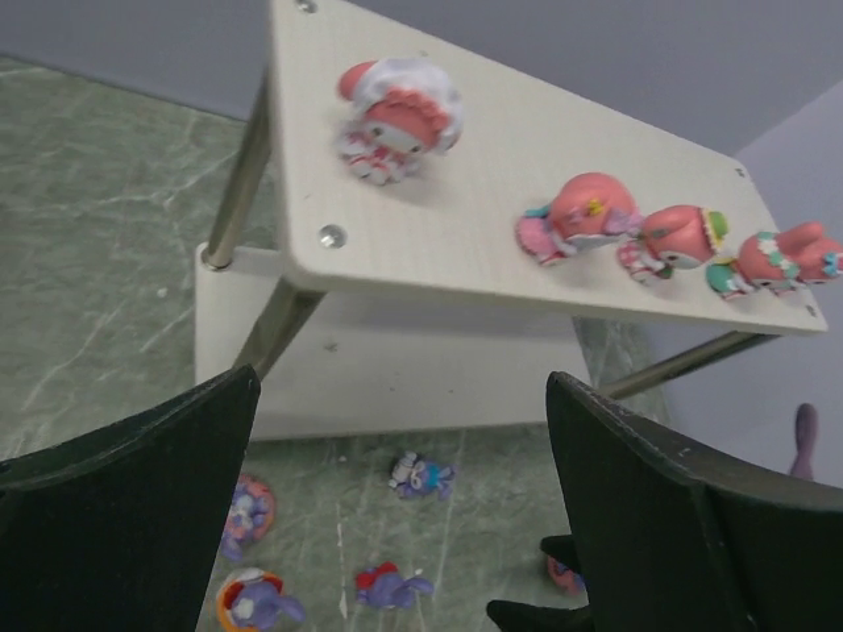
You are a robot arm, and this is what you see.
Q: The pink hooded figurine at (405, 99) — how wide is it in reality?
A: Just about 0.051 meters.
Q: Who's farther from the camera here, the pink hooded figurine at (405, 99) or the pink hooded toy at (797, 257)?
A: I think the pink hooded toy.
